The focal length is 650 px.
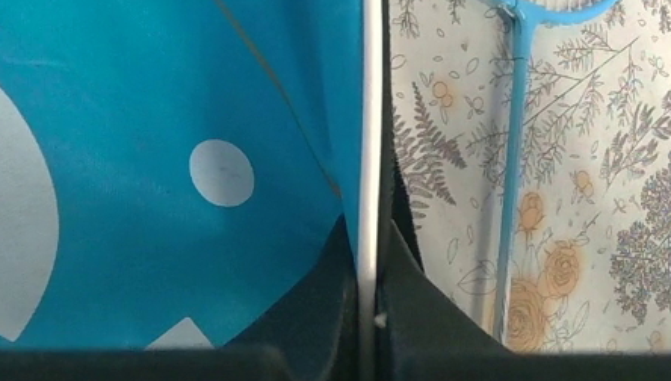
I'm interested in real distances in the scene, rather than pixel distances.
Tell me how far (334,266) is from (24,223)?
142mm

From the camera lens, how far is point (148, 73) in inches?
8.81

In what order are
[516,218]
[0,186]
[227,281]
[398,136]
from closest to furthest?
1. [0,186]
2. [227,281]
3. [398,136]
4. [516,218]

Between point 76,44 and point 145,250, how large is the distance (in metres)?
0.072

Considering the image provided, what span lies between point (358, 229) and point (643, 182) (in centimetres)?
32.2

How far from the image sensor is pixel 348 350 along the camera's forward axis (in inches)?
3.09

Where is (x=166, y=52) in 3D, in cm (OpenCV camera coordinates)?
(-5.7, -4.7, 22.4)

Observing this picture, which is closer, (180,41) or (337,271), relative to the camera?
(337,271)

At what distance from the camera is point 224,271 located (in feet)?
0.772

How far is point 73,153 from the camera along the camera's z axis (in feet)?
0.721

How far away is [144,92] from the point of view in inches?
8.84

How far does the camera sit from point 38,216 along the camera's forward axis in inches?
8.49

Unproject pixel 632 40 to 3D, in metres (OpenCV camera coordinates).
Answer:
(0.181, -0.092, 0.379)

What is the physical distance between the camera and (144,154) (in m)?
0.227

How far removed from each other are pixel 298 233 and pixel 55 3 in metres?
0.111

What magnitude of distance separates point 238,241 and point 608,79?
24.8cm

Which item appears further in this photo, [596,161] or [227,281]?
[596,161]

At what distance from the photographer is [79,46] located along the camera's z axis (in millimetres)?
218

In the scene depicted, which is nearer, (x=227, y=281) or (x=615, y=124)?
(x=227, y=281)

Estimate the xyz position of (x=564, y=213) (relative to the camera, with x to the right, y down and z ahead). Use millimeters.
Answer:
(125, 13, 347)

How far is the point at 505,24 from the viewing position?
0.326 metres

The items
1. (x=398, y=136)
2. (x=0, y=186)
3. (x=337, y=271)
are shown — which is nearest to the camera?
(x=337, y=271)

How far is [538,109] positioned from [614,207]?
3.21 inches
